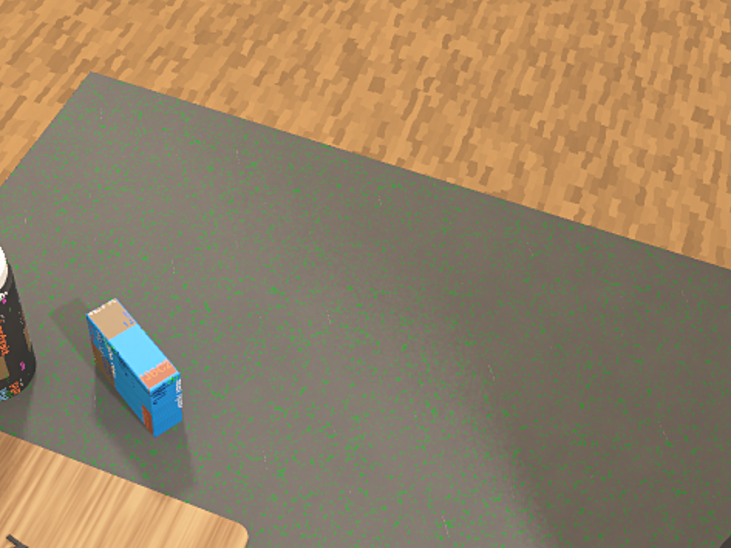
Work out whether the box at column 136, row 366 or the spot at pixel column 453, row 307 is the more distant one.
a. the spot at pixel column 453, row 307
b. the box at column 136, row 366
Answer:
a. the spot at pixel column 453, row 307
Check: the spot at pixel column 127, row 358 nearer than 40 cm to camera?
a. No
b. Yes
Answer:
a. No
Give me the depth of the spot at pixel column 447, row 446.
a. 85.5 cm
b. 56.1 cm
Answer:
a. 85.5 cm
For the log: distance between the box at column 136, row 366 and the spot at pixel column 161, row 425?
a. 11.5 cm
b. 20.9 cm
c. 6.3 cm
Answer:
c. 6.3 cm
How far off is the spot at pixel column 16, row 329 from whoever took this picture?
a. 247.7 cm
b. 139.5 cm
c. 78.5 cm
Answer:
c. 78.5 cm
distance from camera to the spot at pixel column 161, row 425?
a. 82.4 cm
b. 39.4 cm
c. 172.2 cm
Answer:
a. 82.4 cm
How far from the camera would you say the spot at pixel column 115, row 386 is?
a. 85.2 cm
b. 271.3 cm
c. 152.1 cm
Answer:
a. 85.2 cm
